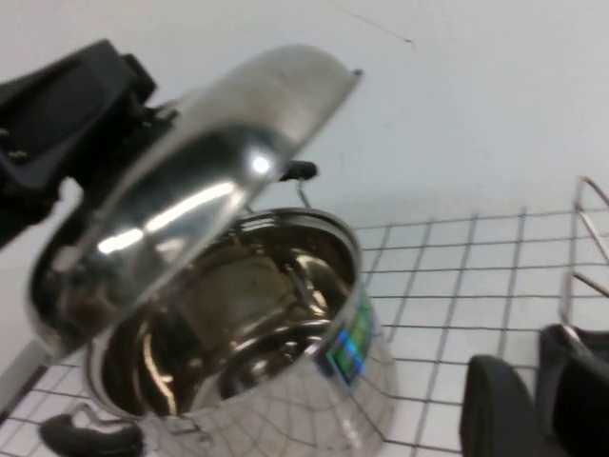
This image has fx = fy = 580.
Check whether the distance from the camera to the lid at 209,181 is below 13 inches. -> yes
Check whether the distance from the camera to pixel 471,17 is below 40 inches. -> yes
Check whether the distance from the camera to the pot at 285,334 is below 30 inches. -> yes
